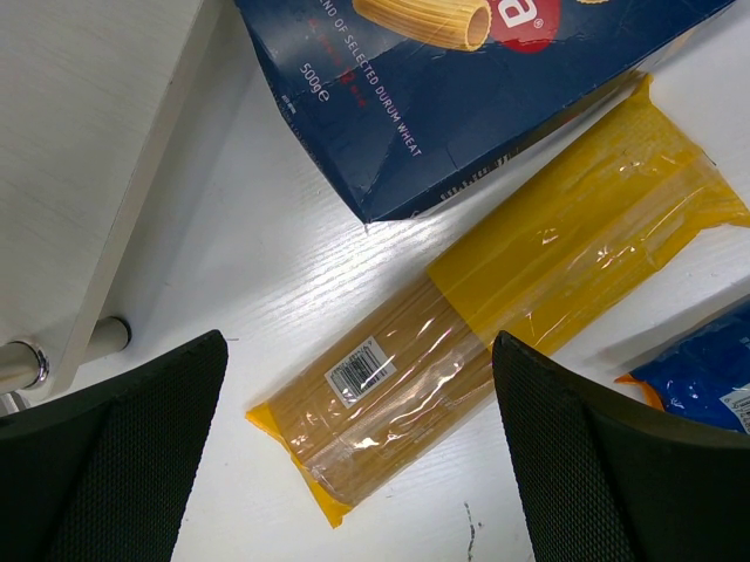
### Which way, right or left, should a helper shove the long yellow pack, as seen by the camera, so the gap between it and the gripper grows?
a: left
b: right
b: right

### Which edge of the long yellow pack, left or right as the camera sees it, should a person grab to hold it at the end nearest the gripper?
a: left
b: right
a: left

